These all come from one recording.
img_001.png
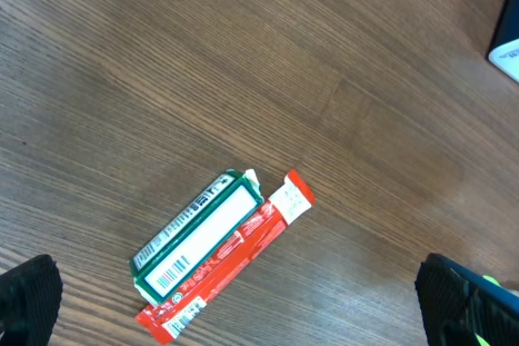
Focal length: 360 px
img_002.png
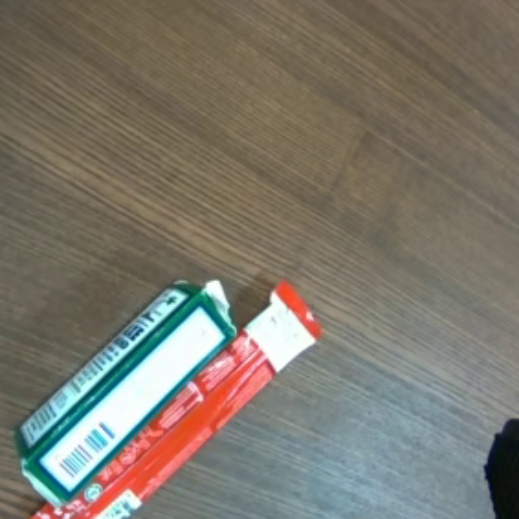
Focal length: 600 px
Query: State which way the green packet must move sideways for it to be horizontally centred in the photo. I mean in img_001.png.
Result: right
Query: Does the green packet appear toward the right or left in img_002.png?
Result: left
